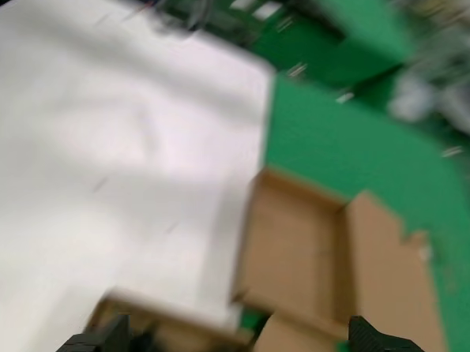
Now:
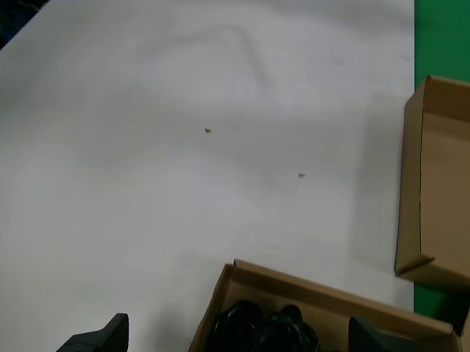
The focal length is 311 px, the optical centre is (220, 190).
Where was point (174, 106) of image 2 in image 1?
[74, 160]
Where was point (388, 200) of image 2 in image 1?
[230, 252]
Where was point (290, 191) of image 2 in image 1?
[162, 240]
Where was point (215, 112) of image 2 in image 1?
[110, 170]
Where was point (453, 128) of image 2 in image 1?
[280, 204]
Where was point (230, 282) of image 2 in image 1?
[105, 310]
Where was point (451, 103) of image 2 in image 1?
[279, 187]
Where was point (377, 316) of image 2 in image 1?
[208, 334]
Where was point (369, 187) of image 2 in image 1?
[219, 241]
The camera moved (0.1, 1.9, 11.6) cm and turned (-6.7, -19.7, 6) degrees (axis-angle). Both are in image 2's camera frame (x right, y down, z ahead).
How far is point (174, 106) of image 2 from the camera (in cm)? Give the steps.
Match in image 1: (74, 160)
Lens distortion: small
With the camera's turn undone = (74, 160) rotated by (6.7, 19.7, -6) degrees = (185, 136)
Disparity in y = 136 − 106 = 30 px
Pixels from centre = 136 − 190 = -54 px
Depth = (focal length × move down − pixels from centre × move ahead) ÷ disparity = (311 × 1.9 − (-54) × 11.6) ÷ 30 = (590.9 − (-626.4)) ÷ 30 = 1217.3 ÷ 30 = 40.6 cm
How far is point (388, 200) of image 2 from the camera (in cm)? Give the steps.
Match in image 1: (230, 252)
Lens distortion: small
With the camera's turn undone = (230, 252) rotated by (6.7, 19.7, -6) degrees = (347, 211)
Disparity in x = 347 − 388 = -41 px
Pixels from centre = 347 − 220 = 127 px
Depth = (focal length × move right − pixels from centre × move ahead) ÷ disparity = (311 × 0.1 − 127 × 11.6) ÷ (-41) = (31.1 − 1473.2) ÷ (-41) = -1442.1 ÷ (-41) = 35.2 cm
